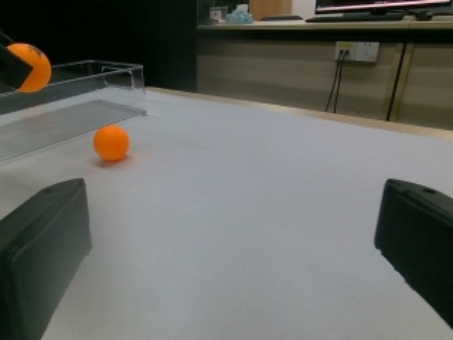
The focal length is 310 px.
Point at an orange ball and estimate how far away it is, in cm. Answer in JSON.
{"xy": [27, 53], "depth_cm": 25.2}
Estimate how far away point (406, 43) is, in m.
1.253
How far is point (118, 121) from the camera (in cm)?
47.2
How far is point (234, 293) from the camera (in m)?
0.183
